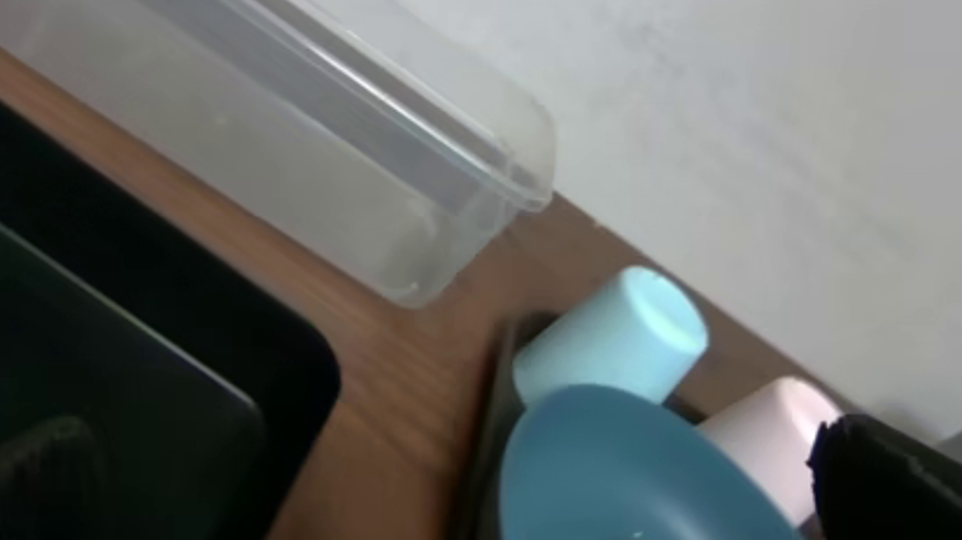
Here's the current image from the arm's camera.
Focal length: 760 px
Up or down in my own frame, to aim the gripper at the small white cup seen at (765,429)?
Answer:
It's down in the gripper's frame.
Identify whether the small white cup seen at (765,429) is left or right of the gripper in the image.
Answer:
Right.
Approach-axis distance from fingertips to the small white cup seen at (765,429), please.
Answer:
Close to 21.9 cm.
